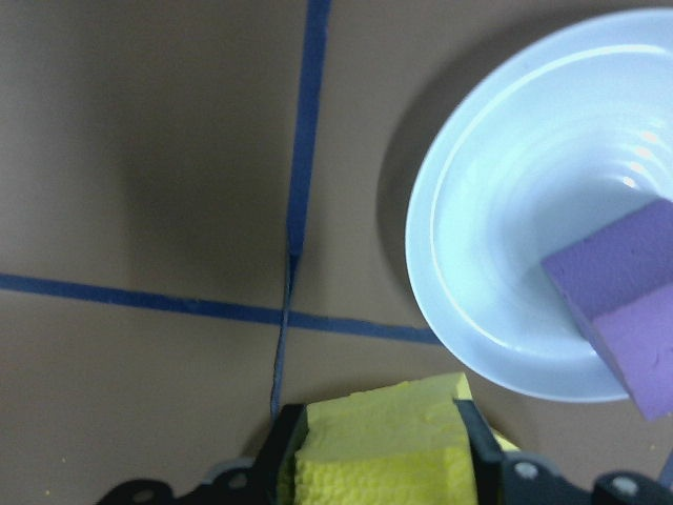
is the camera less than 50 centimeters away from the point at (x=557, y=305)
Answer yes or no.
yes
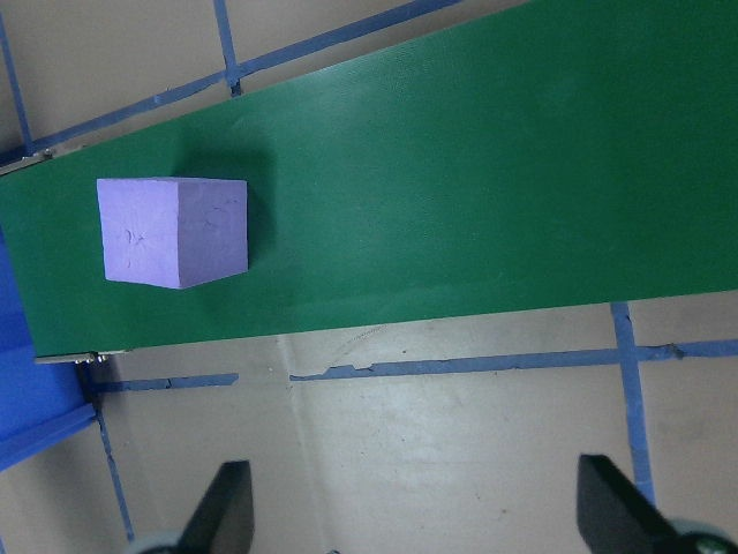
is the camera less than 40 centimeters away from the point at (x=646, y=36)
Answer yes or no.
yes
